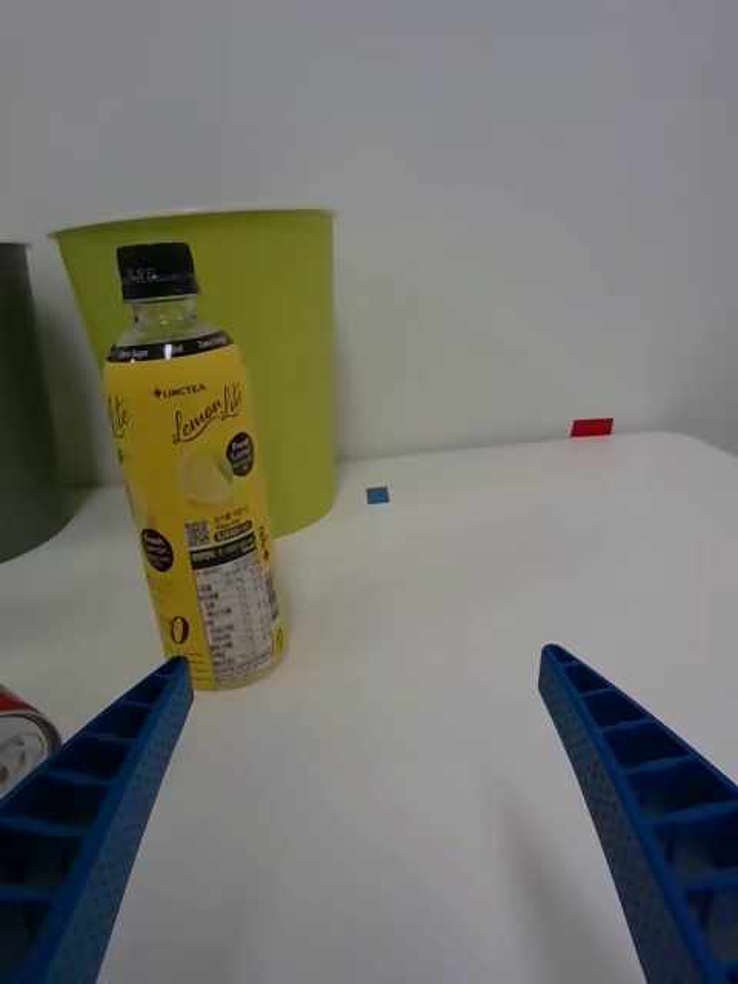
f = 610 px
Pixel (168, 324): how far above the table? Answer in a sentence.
It's 176 millimeters up.

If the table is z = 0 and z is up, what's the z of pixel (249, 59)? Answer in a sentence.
It's 355 millimeters up.

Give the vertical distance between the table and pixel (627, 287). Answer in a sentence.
Its height is 151 millimeters.

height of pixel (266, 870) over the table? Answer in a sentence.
Its height is 0 millimeters.

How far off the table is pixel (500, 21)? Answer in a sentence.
Its height is 370 millimeters.

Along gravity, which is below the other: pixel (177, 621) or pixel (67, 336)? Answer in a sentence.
Pixel (177, 621) is lower.

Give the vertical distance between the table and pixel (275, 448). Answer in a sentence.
Its height is 71 millimeters.

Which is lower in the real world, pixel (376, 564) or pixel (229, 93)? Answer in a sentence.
Pixel (376, 564) is lower.

